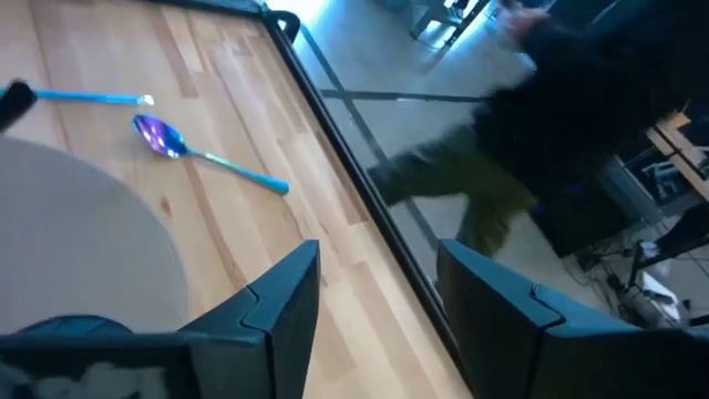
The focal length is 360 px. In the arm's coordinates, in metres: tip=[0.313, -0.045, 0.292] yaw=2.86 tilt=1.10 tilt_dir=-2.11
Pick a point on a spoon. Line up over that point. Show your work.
Spoon: pixel (163, 137)
Spot straight below the gripper: below the picture
Error right in the picture ~ -0.126 m
Error up in the picture ~ 0.267 m
Picture right, in the arm's axes = (cos(yaw), sin(yaw)) = (cos(2.86), sin(2.86)) = (-0.961, 0.278)
Picture up, in the arm's axes = (-sin(yaw), cos(yaw)) = (-0.278, -0.961)
Move = error right * picture right + error up * picture up = -0.126 * (-0.961, 0.278) + 0.267 * (-0.278, -0.961) = (0.047, -0.292) m
Target = tip + move = (0.313, -0.045) + (0.047, -0.292) = (0.360, -0.337) m
Length of the move = sqrt(0.047**2 + (-0.292)**2) = 0.296 m
Lined up before moving (within 0.02 m)? 0.296 >= 0.02, so no
